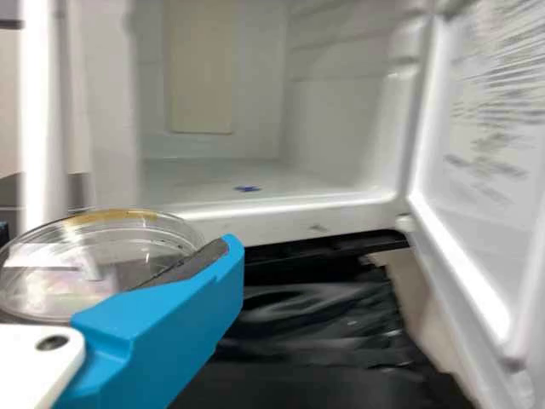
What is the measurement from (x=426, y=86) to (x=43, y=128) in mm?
337

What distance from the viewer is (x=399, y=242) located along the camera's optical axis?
1.330 feet

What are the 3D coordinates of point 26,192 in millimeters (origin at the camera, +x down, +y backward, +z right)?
(-8, -268, -170)

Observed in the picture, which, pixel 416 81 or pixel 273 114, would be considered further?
pixel 273 114

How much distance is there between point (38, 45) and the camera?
0.269 m

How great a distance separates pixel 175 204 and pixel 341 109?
244 mm

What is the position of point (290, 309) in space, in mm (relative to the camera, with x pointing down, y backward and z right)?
(93, -338, 16)

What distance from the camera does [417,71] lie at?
384 millimetres

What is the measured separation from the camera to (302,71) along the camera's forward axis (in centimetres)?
51.5

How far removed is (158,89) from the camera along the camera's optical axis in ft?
1.655

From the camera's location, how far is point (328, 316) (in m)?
0.341

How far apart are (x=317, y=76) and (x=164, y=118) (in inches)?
8.25

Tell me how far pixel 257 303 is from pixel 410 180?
0.203 meters

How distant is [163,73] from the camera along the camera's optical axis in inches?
19.68

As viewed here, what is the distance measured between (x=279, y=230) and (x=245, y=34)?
1.051ft

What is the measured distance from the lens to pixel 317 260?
0.365 meters

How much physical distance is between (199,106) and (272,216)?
0.269 metres

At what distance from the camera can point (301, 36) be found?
51.5 cm

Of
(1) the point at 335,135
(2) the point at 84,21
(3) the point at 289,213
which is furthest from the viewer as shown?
(1) the point at 335,135

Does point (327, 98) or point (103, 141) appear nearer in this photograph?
point (103, 141)

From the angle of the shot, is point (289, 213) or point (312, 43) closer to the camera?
point (289, 213)

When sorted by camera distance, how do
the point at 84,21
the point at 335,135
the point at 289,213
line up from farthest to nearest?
the point at 335,135 → the point at 289,213 → the point at 84,21

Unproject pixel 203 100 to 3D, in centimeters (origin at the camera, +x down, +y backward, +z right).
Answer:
(-14.1, -52.7, -9.3)
